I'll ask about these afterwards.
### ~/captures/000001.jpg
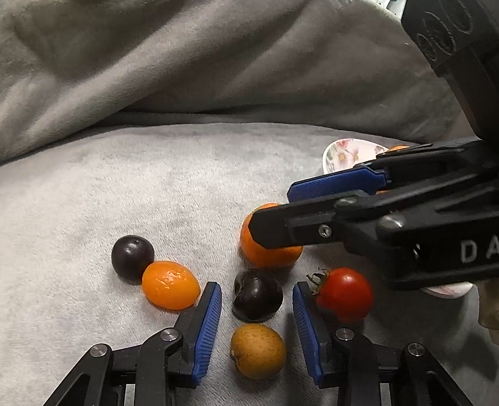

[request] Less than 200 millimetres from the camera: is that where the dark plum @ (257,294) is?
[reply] yes
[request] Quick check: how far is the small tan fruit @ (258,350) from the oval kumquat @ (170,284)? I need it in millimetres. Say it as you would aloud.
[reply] forty-nine millimetres
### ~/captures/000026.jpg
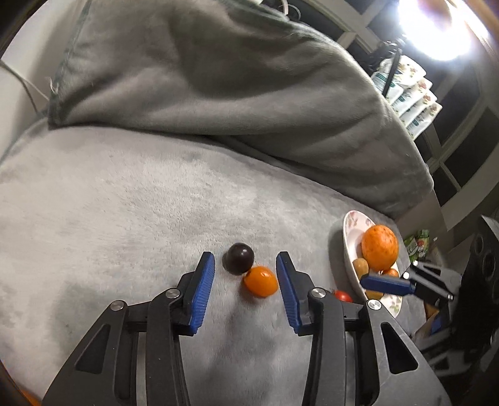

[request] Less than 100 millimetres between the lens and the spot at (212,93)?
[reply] no
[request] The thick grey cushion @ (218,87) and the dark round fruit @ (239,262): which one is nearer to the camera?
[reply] the dark round fruit
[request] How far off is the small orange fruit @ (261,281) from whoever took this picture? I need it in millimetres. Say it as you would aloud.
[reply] one hundred thirty-seven millimetres
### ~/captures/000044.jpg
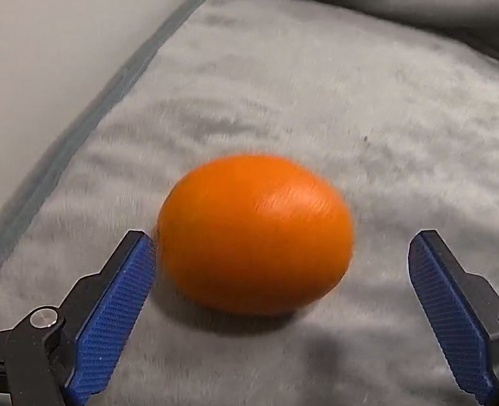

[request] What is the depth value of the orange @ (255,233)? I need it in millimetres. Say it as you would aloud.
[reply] one hundred thirty millimetres
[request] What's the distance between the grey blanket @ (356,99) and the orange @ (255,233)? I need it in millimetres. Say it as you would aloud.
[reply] one hundred seventy-seven millimetres
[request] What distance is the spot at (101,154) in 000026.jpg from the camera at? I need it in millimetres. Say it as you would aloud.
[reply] one hundred forty-two millimetres
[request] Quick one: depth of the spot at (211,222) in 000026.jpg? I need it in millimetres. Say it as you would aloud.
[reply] one hundred sixty-six millimetres
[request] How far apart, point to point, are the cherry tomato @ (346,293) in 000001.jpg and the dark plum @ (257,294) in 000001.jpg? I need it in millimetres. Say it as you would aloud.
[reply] forty-seven millimetres
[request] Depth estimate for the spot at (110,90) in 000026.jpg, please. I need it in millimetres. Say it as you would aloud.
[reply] one hundred thirty-eight millimetres
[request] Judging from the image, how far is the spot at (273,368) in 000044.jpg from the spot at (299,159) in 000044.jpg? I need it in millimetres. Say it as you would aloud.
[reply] one hundred seventeen millimetres
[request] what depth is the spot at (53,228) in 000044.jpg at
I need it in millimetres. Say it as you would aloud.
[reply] one hundred sixty-eight millimetres
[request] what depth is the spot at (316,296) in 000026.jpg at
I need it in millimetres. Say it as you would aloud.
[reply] seventy-three millimetres
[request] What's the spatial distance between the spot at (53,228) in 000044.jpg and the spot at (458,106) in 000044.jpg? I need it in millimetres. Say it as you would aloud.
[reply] three hundred five millimetres
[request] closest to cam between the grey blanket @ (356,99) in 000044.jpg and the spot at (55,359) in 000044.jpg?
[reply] the spot at (55,359) in 000044.jpg
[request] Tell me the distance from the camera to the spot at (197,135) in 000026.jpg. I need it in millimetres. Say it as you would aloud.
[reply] two hundred twenty-two millimetres
